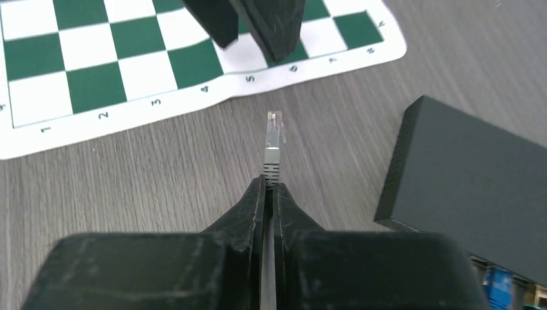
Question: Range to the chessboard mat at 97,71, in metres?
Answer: That's 0.208 m.

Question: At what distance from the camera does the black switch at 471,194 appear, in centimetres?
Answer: Roughly 18.7 cm.

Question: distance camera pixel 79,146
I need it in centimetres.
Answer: It's roughly 19.0 cm from the lens.

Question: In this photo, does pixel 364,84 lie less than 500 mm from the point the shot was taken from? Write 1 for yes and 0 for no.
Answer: 1

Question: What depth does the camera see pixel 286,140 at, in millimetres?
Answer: Its depth is about 210 mm.

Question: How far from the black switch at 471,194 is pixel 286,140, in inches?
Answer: Around 5.2 in, point to point.

